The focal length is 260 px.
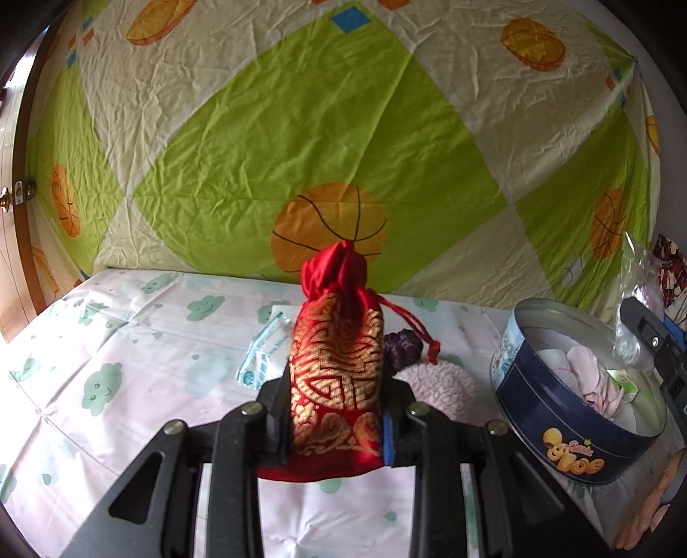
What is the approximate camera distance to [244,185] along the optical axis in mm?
288

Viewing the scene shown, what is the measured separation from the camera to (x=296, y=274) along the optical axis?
369mm

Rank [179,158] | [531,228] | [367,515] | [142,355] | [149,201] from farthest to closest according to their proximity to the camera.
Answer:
[531,228] → [149,201] → [179,158] → [142,355] → [367,515]

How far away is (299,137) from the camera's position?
0.260m

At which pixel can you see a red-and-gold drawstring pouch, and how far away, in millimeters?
(337, 369), 87 millimeters

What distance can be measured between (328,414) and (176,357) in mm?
214

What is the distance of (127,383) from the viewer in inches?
6.87

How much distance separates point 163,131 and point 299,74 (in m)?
0.194

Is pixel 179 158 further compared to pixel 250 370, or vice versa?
pixel 179 158

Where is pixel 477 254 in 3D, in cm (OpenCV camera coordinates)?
(21.6, -5.9, 35.5)

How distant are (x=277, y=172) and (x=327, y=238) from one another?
10.5cm

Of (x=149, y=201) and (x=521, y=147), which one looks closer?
(x=521, y=147)

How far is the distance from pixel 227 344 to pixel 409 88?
35.3 cm

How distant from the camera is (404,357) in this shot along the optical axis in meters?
0.211

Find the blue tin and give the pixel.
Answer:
(571, 412)

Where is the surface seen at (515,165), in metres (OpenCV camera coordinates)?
(0.247, -0.175, 0.265)

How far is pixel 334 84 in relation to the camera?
229mm

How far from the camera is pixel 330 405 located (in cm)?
7.9

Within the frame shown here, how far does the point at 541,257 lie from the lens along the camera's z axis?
34.9 centimetres
